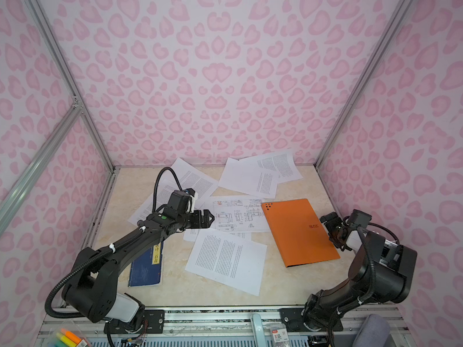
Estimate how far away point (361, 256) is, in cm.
49.1
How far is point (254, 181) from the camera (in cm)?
116.0
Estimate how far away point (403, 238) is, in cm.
75.3
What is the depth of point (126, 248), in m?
0.495
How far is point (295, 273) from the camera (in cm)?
85.4
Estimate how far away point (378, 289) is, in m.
0.455
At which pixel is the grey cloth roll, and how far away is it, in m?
(374, 331), 0.695 m
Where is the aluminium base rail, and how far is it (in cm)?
(253, 322), 70.7 cm
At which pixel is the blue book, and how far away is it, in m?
(146, 271), 0.854 m
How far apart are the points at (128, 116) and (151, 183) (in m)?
0.354
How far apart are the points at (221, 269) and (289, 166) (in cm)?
70.5
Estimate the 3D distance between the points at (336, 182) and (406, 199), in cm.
38.3
